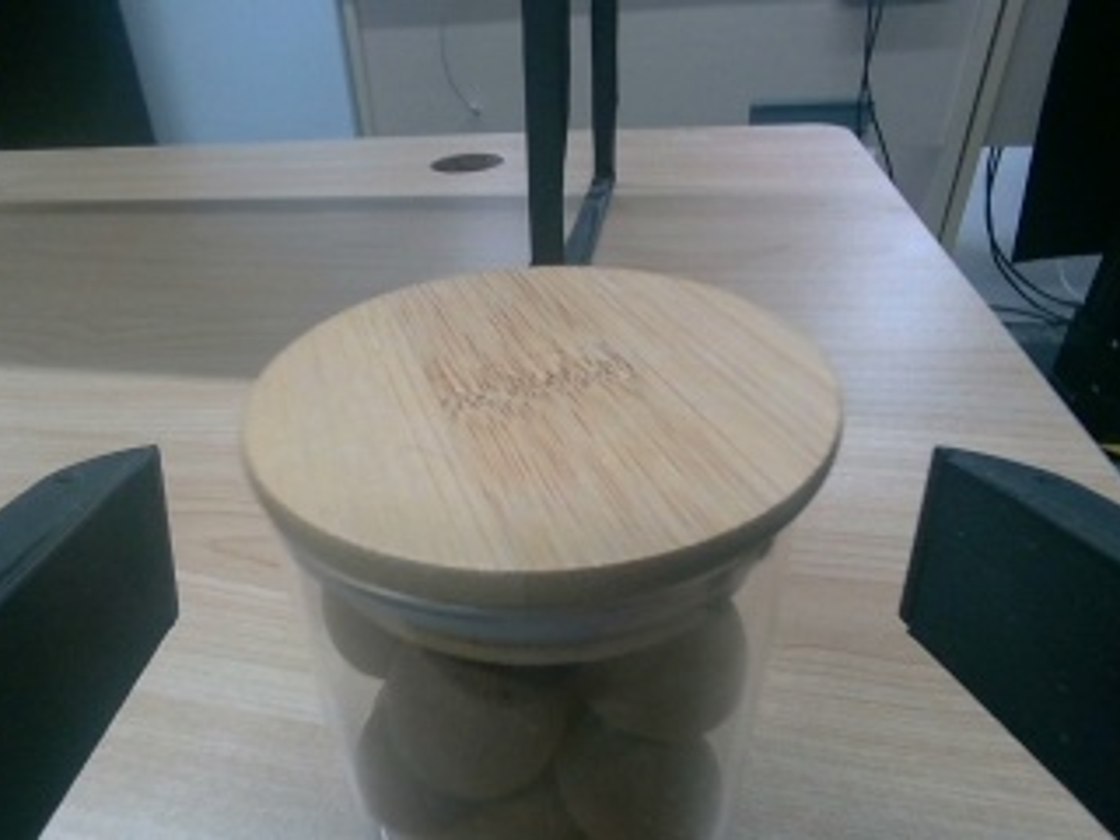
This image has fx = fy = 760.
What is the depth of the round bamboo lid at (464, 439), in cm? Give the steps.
Actual size ≈ 6.2 cm
Endpoints: (246, 439), (834, 439)
Size in the image = 834 - 246 = 588 px
Depth = focal length × actual size / size in the image = 760 × 6.2 / 588 = 8.0 cm
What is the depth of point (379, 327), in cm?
10.6
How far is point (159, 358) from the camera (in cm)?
29.9
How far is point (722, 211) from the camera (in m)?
0.39
